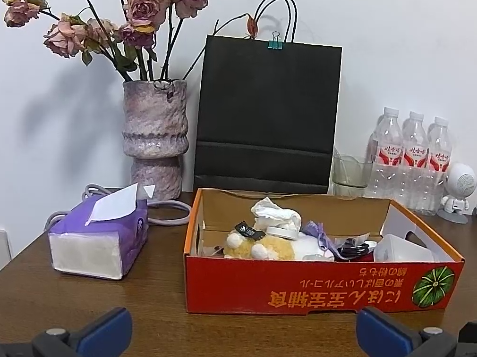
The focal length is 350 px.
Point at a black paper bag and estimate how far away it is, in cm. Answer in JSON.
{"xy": [266, 124], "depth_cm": 61.5}
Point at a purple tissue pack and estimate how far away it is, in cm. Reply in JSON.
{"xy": [104, 250], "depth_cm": 39.4}
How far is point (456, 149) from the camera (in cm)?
71.5
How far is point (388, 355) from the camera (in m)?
0.108
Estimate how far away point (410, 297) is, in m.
0.372
